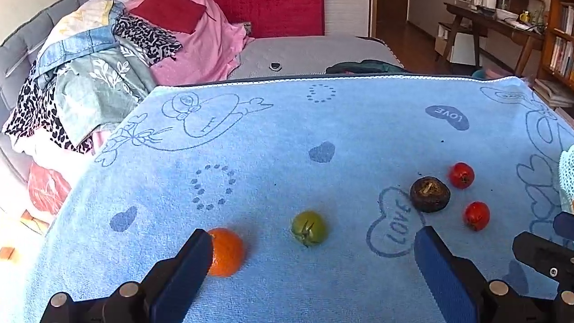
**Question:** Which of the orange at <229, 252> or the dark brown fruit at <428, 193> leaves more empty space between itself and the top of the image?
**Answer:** The orange

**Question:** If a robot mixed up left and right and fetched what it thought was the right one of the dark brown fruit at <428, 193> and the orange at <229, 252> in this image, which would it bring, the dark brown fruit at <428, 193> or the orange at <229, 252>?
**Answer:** The orange

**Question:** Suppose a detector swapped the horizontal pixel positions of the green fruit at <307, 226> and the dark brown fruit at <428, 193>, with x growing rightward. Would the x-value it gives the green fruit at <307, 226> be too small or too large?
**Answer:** Too large

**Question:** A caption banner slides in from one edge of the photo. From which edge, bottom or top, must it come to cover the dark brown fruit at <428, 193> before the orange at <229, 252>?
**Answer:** Top

